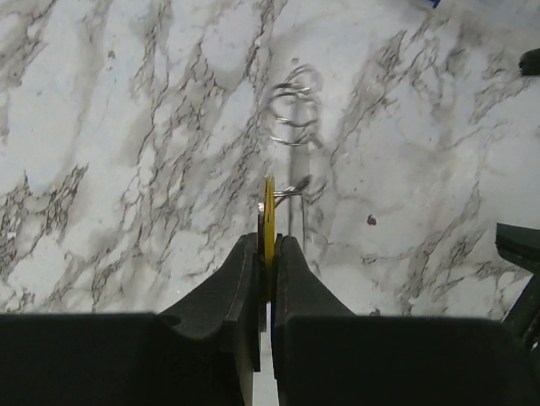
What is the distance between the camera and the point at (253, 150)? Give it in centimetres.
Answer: 35.1 cm
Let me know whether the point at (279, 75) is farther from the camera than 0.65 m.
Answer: no
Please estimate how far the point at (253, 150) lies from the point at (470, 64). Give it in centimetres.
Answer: 20.4 cm
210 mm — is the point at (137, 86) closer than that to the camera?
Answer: no
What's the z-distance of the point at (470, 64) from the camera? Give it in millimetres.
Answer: 337 mm
